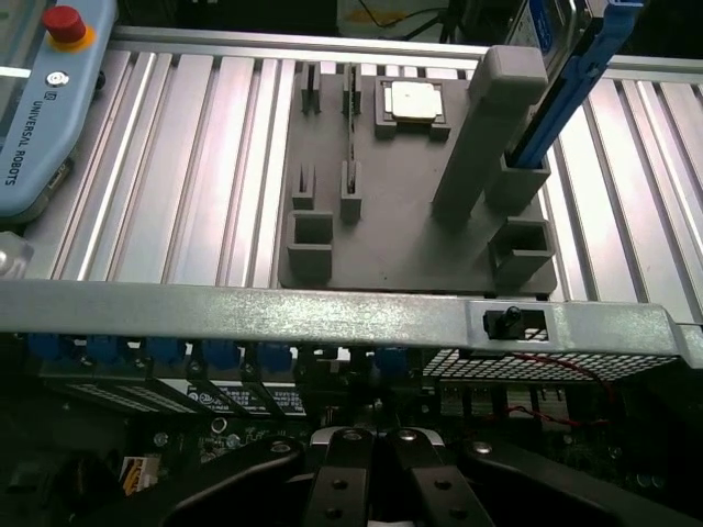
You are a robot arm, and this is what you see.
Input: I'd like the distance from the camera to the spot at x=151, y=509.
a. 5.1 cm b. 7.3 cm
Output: b
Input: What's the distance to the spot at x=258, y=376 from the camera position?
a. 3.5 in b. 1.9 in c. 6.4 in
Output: c
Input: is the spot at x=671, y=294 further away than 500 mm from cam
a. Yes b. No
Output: b
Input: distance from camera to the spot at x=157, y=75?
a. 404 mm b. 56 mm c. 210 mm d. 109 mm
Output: a
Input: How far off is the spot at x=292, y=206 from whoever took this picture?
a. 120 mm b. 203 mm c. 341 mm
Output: c
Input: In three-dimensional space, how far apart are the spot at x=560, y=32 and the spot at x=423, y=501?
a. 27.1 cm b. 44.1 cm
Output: a
